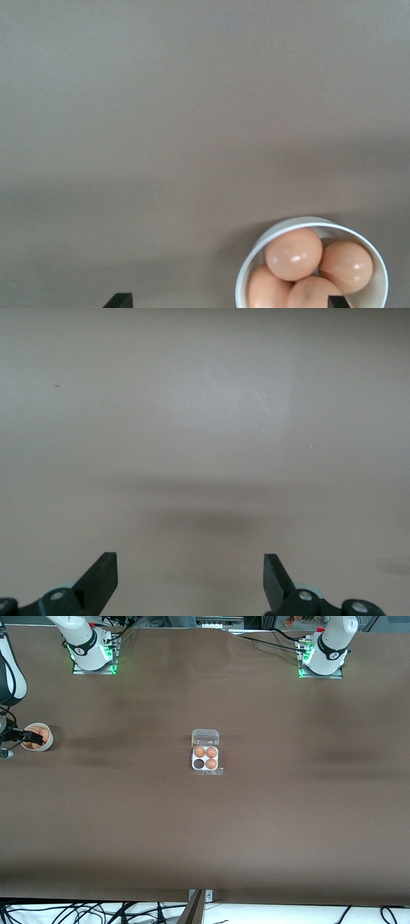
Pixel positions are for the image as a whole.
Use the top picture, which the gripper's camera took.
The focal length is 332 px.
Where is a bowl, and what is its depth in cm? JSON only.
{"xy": [244, 275], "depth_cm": 26.5}
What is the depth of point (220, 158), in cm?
27.0
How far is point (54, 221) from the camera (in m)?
0.281
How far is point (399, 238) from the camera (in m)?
0.291
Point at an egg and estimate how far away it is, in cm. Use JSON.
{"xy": [294, 252], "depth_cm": 24.1}
